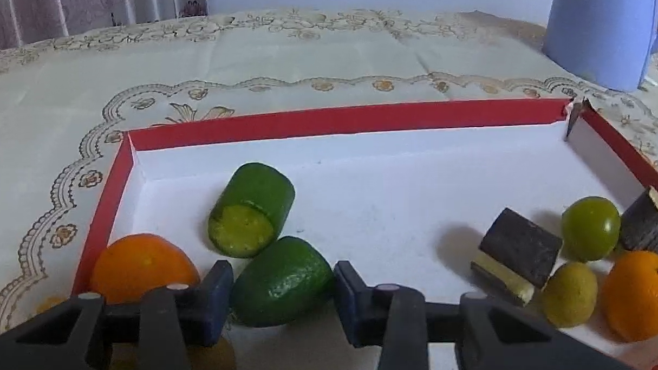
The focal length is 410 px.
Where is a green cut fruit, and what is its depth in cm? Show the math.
Location: (288, 281)
Endpoints: (235, 316), (322, 256)
Size in the image = √((322 - 235)² + (316 - 256)²) = 106 px
Physical size ≈ 3.9 cm
Depth = focal length · physical size / size in the image = 410 · 3.9 / 106 = 15.1 cm
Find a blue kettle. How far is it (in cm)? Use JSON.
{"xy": [604, 36], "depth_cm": 34.2}
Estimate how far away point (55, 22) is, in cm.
74.5
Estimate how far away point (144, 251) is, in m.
0.142
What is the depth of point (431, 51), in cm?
40.5
